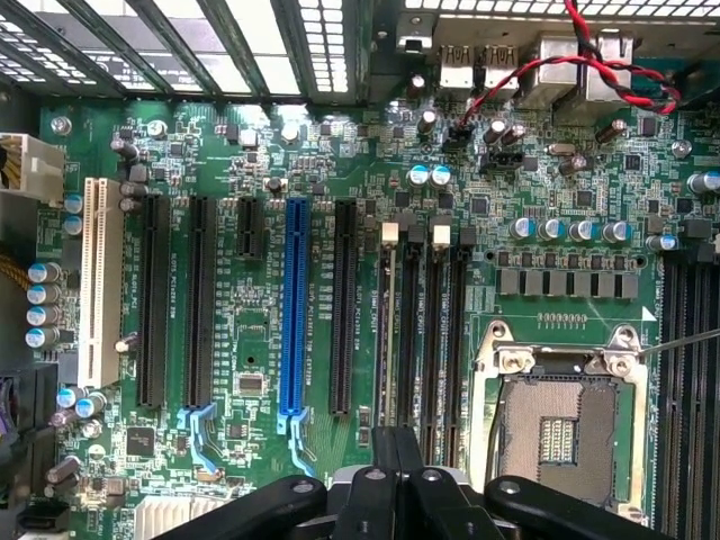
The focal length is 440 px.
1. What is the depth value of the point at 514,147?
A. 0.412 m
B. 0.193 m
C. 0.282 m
B
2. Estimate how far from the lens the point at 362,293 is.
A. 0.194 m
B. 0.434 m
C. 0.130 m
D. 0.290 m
A
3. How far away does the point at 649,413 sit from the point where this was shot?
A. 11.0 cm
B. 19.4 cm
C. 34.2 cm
B
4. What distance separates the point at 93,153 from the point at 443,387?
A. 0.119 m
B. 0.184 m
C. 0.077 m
B
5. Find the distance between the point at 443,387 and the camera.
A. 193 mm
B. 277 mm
A
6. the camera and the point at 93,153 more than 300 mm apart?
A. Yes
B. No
B
